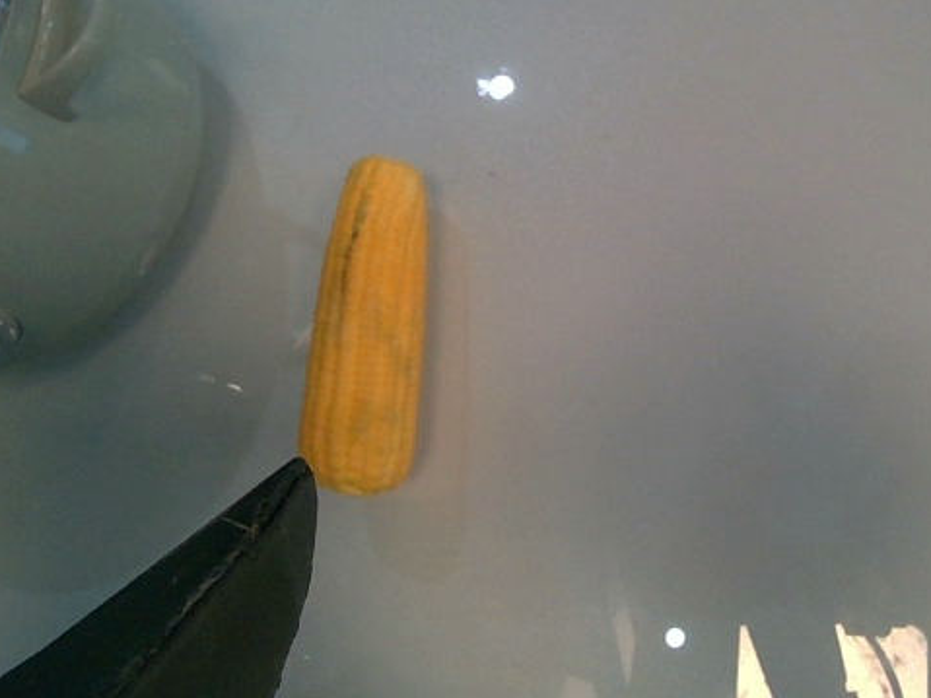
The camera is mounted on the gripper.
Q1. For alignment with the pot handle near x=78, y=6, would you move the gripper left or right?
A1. Aligning the TCP with the pot handle near x=78, y=6 requires a shift to the left.

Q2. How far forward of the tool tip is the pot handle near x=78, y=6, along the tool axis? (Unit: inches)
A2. The forward offset of the pot handle near x=78, y=6 from the gripper's fingertips along the gripper's pointing direction is 10.7 inches.

